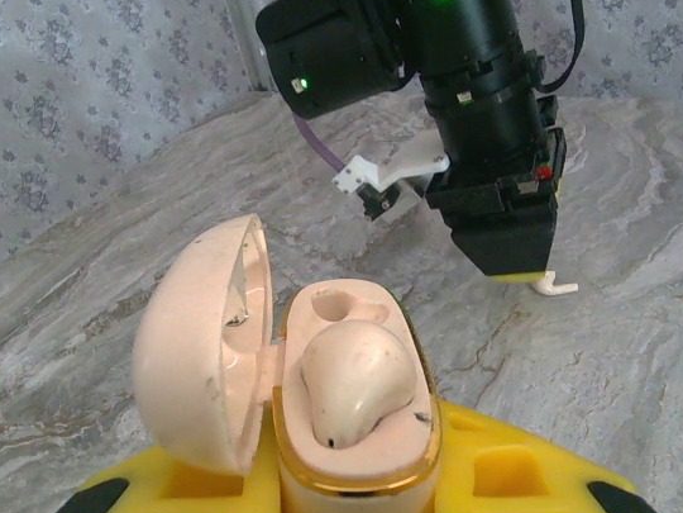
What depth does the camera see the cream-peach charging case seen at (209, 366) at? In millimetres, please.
About 57 mm from the camera.

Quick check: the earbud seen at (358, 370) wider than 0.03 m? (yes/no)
no

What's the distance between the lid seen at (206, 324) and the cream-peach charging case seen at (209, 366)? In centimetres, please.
I'd say 0.5 cm.

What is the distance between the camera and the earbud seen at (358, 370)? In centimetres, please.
Around 6.1 cm.

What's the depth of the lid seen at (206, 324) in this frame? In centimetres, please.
Around 6.0 cm.

